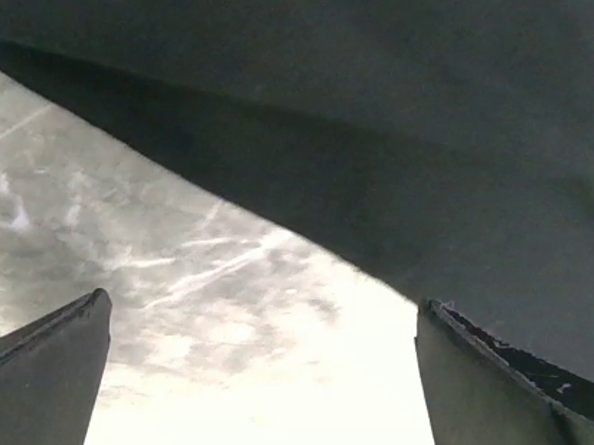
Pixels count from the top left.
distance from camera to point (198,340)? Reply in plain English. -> 17.5 cm, roughly.
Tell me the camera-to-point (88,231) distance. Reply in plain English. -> Depth: 14.0 cm.
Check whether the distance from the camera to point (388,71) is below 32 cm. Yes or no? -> yes
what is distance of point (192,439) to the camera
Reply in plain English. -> Approximately 20.2 cm.
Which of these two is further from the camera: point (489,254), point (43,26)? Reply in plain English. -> Point (489,254) is farther.
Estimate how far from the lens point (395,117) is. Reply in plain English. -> Estimated at 15.2 cm.
